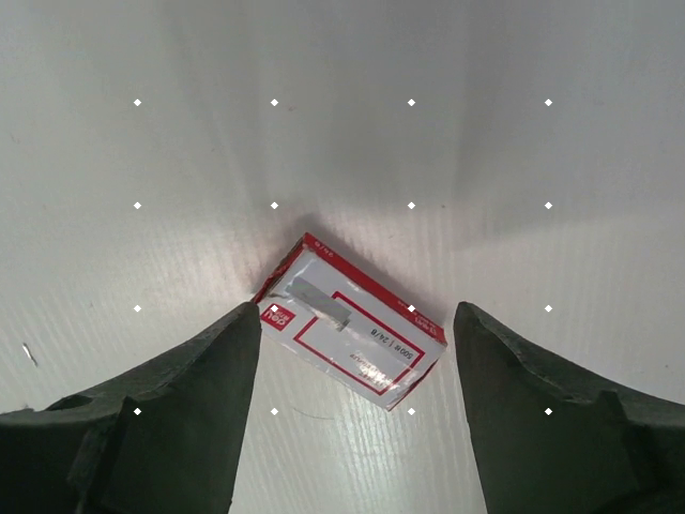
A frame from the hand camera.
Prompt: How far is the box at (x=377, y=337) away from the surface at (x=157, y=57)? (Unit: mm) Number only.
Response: 116

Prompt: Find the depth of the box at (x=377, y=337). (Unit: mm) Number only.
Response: 167

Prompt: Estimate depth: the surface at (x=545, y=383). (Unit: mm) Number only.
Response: 82

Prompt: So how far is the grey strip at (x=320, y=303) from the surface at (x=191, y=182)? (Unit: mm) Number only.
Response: 61

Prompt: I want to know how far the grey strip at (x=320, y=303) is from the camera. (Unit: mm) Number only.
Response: 162

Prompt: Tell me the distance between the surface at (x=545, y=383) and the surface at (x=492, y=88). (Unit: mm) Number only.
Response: 95

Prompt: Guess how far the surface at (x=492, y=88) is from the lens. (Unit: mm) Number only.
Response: 139

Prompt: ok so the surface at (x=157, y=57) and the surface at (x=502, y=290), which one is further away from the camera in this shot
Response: surface at (x=502, y=290)

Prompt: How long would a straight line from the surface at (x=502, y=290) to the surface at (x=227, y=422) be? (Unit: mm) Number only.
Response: 111

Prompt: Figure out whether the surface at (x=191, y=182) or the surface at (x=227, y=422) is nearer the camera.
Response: surface at (x=227, y=422)

